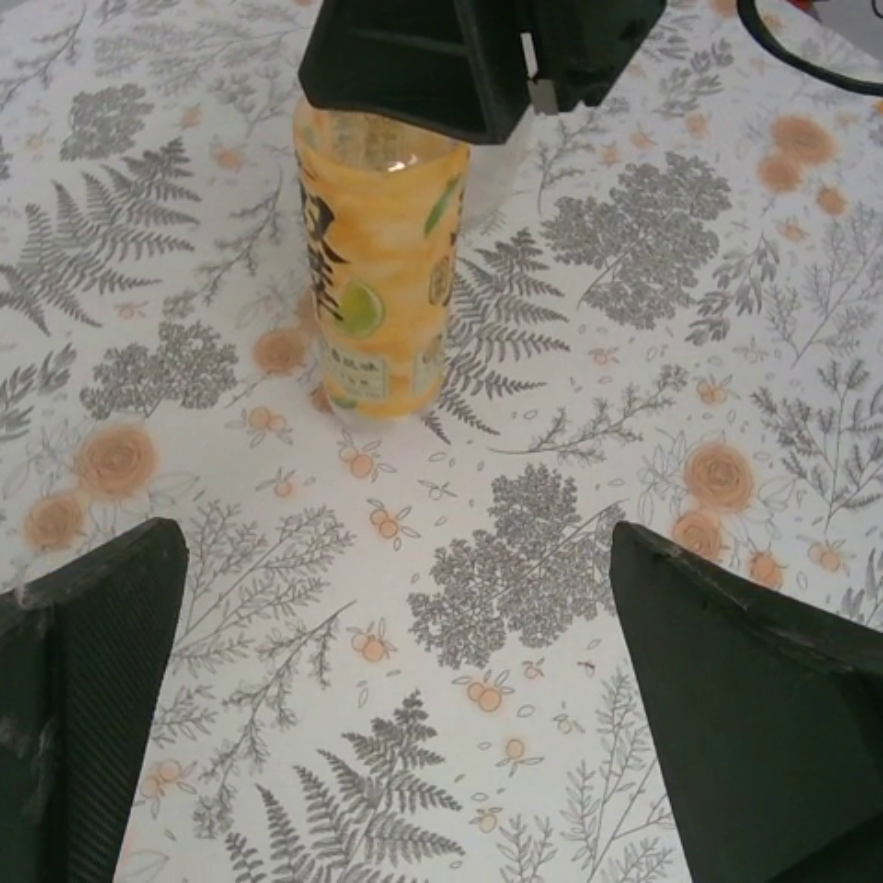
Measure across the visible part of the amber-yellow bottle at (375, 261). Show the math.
Actual size: about 5.6 cm
Edges: (309, 261), (453, 261)
Apparent size = 453 - 309 = 144 px
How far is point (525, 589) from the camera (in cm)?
36.5
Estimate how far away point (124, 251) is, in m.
0.426
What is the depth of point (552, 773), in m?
0.332
